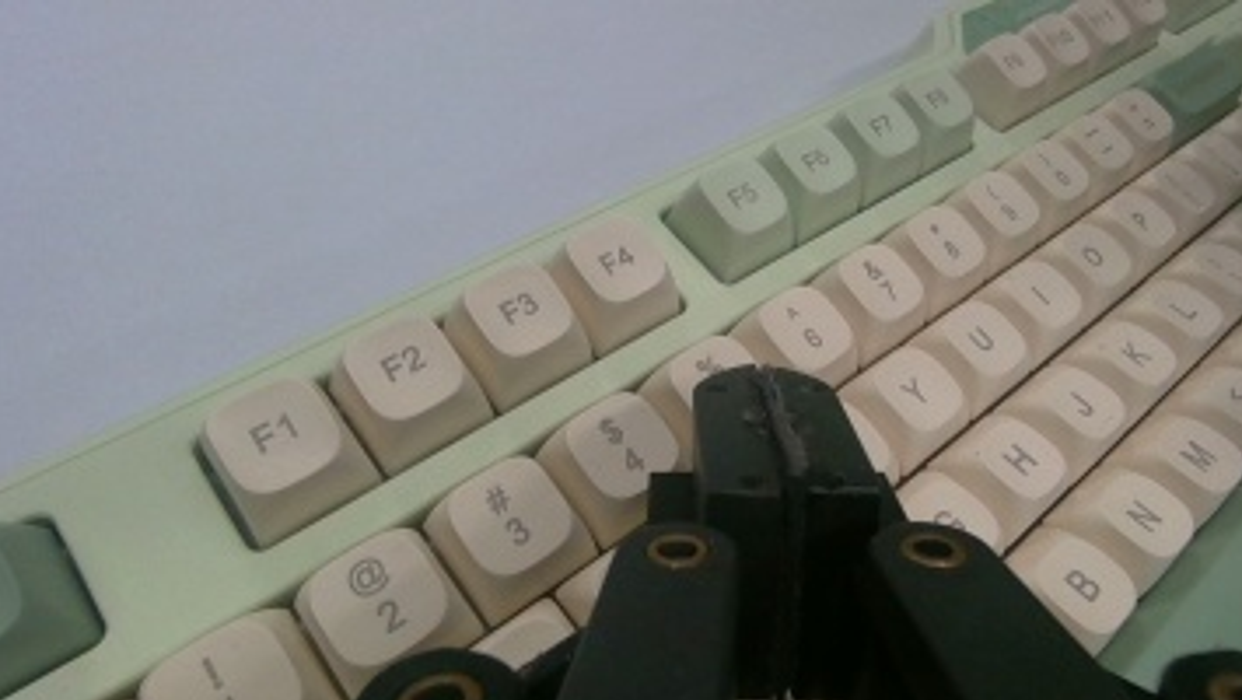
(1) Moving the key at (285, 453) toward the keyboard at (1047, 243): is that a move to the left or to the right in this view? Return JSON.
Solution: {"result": "right"}
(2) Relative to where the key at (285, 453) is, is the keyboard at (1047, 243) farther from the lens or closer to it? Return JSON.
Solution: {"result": "farther"}
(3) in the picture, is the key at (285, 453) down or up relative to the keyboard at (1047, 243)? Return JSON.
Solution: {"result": "down"}
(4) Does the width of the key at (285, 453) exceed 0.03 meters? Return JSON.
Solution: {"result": false}
